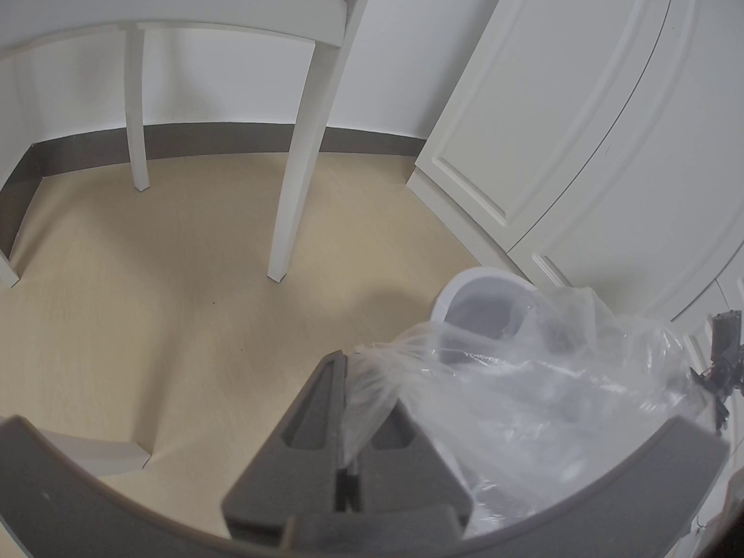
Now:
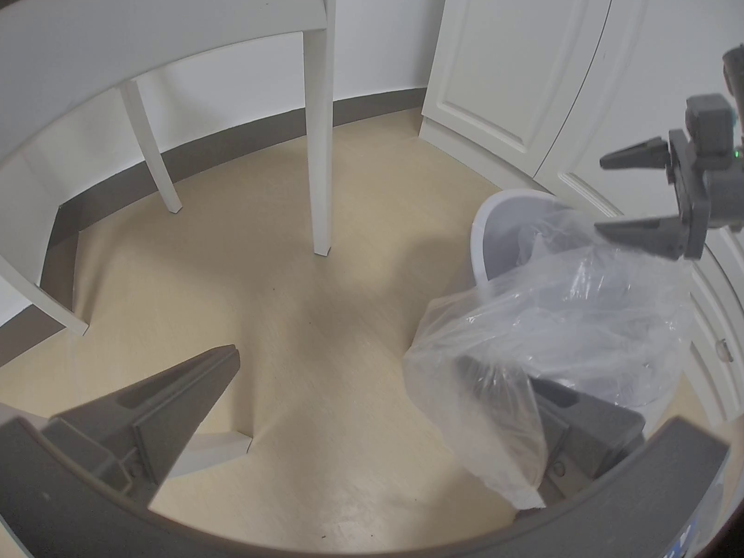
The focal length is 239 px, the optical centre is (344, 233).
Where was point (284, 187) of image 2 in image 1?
[257, 197]
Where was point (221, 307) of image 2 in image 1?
[153, 305]
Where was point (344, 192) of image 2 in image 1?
[316, 220]
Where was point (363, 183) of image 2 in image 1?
[338, 216]
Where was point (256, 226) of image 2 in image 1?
[215, 230]
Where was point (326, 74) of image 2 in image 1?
[327, 95]
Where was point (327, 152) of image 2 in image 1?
[305, 176]
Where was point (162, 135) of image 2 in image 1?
[151, 107]
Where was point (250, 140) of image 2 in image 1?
[239, 140]
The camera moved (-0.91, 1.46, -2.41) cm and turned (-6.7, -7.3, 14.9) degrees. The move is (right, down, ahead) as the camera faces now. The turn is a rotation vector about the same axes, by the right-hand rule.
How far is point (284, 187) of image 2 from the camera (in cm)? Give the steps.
In image 1: (257, 197)
Lens distortion: small
Corrected for the turn = (257, 197) rotated by (6.7, 7.3, -14.9) degrees = (279, 190)
Shift in x = 279 - 284 = -5 px, too small to triangulate
Estimated depth ~ 56.6 cm
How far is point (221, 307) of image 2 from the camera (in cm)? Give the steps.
In image 1: (153, 305)
Lens distortion: too large to triangulate
Estimated depth ~ 35.9 cm
